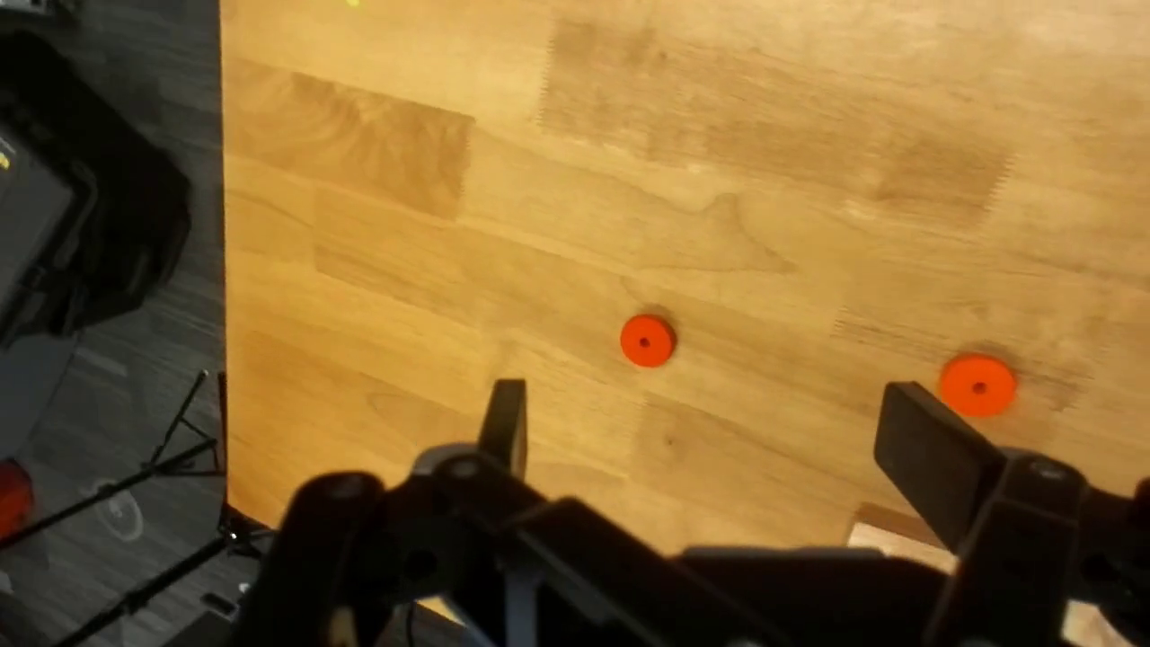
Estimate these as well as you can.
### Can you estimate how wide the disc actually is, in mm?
Around 37 millimeters

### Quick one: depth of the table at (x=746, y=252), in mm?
Around 411 millimeters

